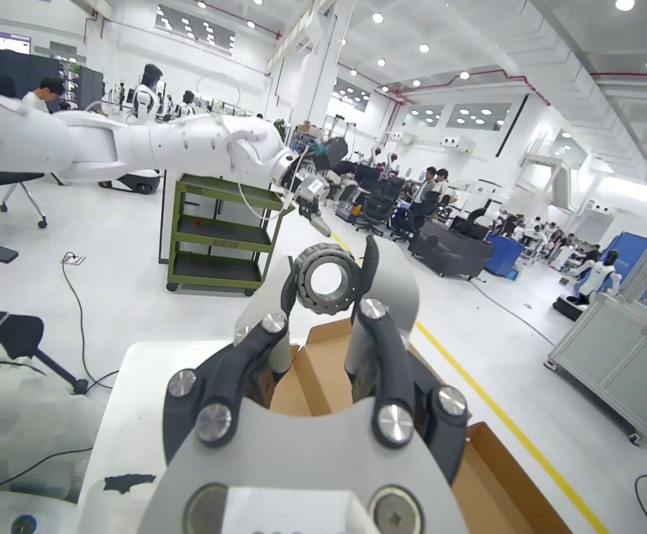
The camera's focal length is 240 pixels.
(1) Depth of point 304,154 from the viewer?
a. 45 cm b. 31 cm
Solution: a
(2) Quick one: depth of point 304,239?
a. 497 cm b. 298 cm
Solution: b
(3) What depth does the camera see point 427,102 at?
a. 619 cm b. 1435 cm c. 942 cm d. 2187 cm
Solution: a
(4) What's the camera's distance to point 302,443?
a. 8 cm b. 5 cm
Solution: b
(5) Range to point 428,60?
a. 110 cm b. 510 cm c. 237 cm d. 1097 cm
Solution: b
